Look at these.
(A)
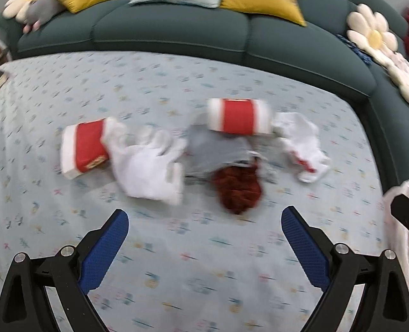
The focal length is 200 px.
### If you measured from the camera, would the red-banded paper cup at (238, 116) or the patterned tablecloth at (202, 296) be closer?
the patterned tablecloth

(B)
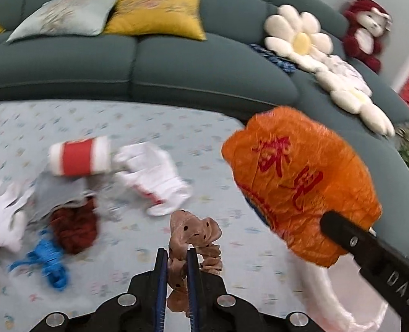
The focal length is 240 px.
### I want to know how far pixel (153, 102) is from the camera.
about 849 millimeters

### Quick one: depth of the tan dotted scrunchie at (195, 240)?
about 138 millimeters

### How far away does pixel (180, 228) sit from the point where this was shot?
about 136 millimeters

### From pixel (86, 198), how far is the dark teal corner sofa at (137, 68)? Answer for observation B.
about 638 millimeters

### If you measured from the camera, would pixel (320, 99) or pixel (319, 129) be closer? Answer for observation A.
pixel (319, 129)

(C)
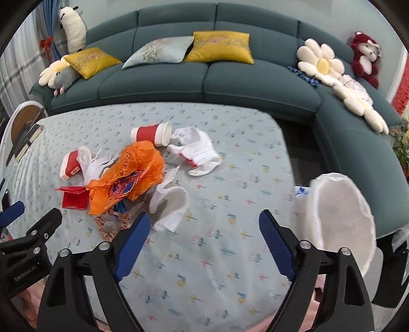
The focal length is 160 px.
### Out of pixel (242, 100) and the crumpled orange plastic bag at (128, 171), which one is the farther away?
pixel (242, 100)

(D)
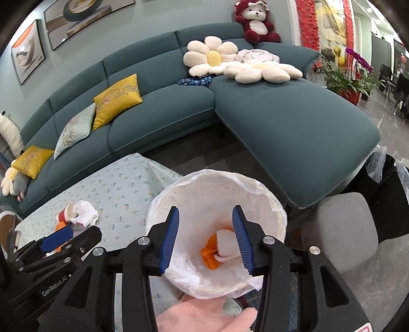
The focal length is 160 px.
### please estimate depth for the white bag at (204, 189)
about 367 millimeters

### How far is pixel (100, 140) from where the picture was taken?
about 812 millimeters

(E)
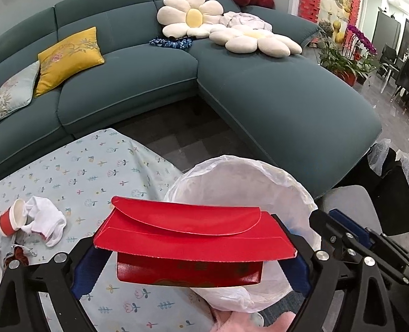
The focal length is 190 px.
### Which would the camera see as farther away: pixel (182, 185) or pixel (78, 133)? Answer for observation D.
pixel (78, 133)

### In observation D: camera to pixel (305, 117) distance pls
about 502 millimeters

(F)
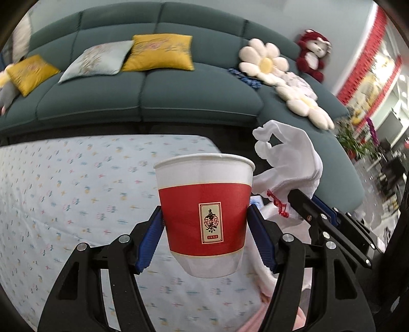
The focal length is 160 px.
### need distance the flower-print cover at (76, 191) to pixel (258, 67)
about 1408 millimeters

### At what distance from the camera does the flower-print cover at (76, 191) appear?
about 271 millimeters

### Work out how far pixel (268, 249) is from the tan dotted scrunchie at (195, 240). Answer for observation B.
about 223 millimeters

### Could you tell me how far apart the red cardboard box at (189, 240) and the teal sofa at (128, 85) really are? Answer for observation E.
about 807 millimeters

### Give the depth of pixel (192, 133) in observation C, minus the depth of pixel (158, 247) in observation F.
65 millimeters

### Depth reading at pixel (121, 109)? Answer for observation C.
about 448 millimeters

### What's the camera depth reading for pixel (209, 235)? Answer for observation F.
about 96 millimeters

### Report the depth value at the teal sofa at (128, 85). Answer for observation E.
about 719 millimeters

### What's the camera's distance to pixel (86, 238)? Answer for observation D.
about 104 millimeters

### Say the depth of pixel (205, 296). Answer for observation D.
about 185 millimeters

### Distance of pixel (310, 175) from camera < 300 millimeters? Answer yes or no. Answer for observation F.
yes

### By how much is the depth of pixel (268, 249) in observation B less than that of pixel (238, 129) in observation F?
930 millimeters

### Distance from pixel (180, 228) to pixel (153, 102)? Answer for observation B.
about 784 millimeters

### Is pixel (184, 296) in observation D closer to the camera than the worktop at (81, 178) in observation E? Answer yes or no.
yes

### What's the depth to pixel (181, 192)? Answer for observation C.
about 199 millimeters

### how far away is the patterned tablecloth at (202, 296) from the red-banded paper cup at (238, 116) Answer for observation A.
about 230 millimeters

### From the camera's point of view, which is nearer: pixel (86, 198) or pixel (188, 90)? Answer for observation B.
pixel (86, 198)

